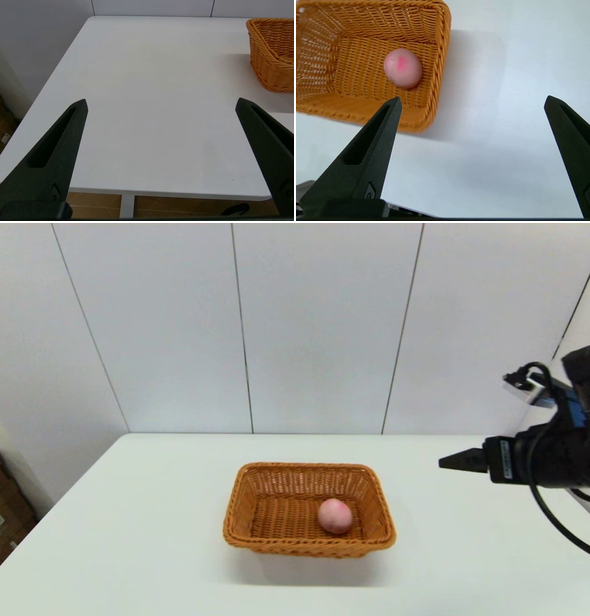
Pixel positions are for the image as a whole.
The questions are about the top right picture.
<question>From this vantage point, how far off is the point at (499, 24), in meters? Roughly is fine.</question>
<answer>About 0.36 meters.</answer>
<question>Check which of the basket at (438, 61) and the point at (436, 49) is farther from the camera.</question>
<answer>The point at (436, 49), it's more distant.</answer>
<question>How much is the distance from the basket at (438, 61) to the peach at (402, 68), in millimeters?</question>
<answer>It's about 72 millimeters.</answer>
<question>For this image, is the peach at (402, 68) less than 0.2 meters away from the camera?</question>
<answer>No</answer>
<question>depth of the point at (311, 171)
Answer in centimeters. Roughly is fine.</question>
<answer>44 centimeters from the camera.</answer>
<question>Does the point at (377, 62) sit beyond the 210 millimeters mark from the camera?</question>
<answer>Yes</answer>
